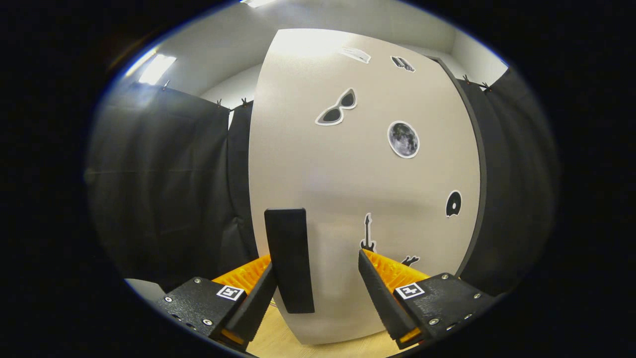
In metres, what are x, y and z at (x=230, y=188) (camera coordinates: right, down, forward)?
(-0.607, 0.020, 0.968)

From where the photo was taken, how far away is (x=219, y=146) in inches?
36.82

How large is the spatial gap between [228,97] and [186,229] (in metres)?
1.273

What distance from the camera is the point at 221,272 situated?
828mm

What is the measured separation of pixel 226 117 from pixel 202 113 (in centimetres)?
22.6

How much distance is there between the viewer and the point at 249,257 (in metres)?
0.946

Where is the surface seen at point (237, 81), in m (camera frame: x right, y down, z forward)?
(-0.798, -1.120, 1.072)

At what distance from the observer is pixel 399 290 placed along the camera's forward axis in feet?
0.215

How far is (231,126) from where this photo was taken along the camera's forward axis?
0.985m

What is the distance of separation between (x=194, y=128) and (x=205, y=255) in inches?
36.77

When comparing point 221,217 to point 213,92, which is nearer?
point 221,217

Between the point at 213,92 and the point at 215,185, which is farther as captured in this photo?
the point at 213,92

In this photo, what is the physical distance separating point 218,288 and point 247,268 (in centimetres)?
4.0

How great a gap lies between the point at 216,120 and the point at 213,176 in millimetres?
460

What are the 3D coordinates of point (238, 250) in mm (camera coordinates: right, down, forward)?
(-569, 508, 930)

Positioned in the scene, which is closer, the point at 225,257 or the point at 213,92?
the point at 225,257

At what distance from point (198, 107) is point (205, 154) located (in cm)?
38.6

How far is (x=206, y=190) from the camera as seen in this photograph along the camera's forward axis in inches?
33.27

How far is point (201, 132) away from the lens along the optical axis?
2.562ft

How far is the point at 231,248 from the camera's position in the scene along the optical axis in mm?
911

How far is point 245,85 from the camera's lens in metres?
1.042
